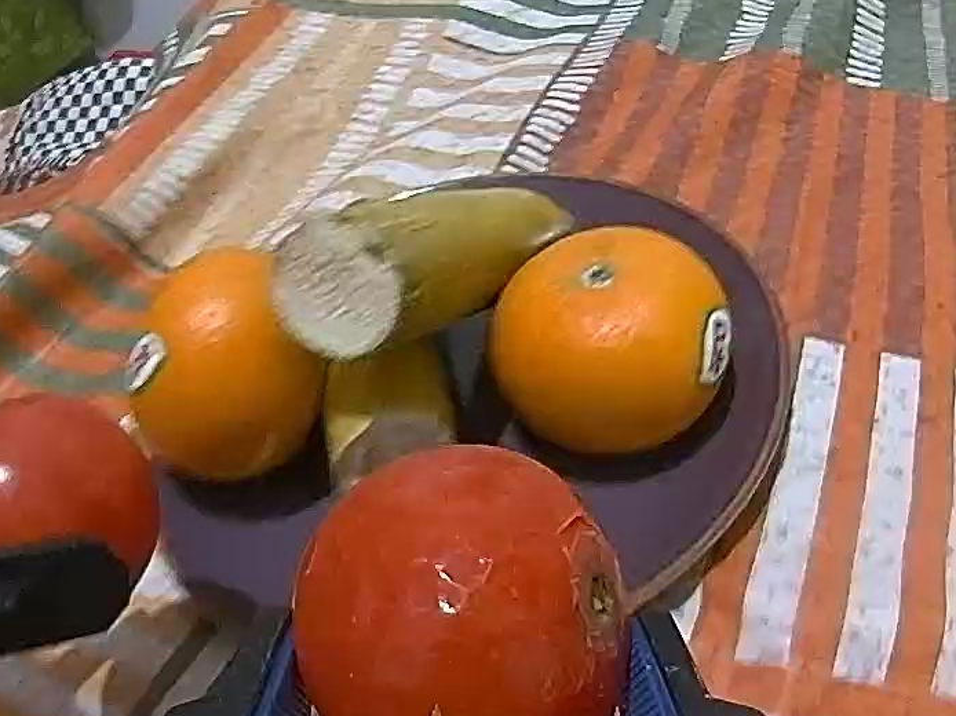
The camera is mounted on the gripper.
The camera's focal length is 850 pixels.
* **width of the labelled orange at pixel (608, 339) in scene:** 0.062 metres.
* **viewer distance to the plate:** 0.207 metres.
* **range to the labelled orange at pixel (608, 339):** 0.202 metres.
